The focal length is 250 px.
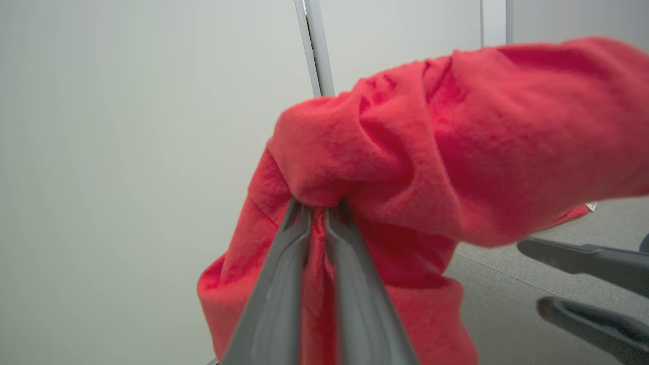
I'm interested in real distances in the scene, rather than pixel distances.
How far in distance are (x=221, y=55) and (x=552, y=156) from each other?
60.6 centimetres

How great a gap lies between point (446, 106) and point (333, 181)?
0.136 feet

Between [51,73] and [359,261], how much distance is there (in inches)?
22.88

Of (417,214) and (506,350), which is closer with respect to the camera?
(417,214)

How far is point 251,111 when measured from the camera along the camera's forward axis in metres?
0.596

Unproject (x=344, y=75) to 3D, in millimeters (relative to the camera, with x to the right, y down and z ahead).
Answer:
(58, -303, 749)

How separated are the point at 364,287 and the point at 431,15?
3.840ft

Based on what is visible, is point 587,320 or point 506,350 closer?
point 587,320

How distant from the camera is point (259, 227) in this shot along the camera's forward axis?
0.356 ft

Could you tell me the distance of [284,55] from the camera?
623mm

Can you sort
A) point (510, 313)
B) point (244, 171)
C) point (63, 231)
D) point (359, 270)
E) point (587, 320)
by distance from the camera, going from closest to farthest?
point (359, 270)
point (587, 320)
point (510, 313)
point (63, 231)
point (244, 171)

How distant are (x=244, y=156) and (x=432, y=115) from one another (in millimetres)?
577

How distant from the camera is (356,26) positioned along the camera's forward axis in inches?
29.18

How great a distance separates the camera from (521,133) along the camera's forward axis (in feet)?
0.203

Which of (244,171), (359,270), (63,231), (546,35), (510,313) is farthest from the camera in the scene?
(546,35)

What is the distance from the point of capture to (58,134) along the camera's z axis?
394 millimetres

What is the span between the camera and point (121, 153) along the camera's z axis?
0.455 meters

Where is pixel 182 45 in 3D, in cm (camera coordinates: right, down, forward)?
(-28.4, -26.0, 48.4)

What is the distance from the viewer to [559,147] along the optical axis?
6.1cm

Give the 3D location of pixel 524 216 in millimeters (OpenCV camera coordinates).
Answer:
(56, 12, 68)

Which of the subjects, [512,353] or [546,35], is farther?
[546,35]

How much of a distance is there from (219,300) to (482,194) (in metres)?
0.115

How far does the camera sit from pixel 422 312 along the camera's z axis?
0.092 m
